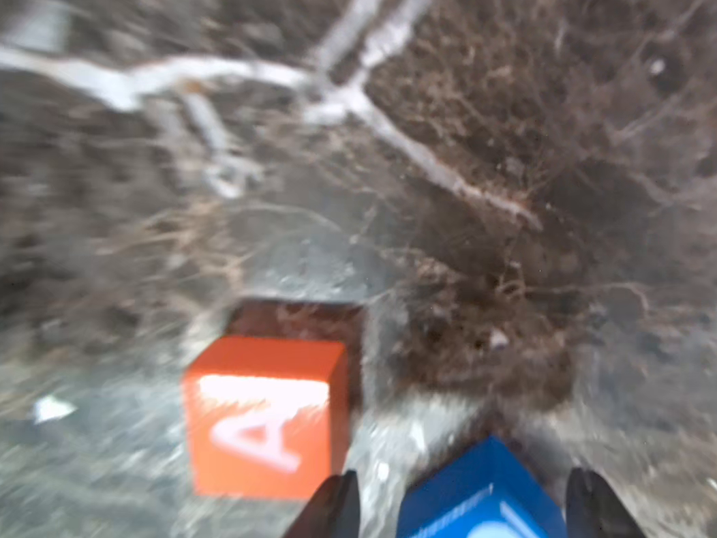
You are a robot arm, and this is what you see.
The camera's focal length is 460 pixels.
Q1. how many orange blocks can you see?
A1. There is one orange block in view.

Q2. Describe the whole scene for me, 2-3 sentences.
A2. An orange block with a pale letter A on it sits on a shiny, dark brown and grey marbled surface with white veins. A blue block is partly in view at the bottom edge, between two dark gripper fingers. The image is a bit blurry, and light reflects off the surface and the blocks.

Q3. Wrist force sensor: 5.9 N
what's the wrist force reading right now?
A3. 5.9 N

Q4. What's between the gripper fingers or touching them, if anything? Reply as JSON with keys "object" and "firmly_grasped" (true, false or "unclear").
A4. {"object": "blue block", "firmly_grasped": "unclear"}

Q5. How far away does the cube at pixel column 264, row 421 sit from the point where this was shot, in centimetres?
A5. Around 10.3 cm

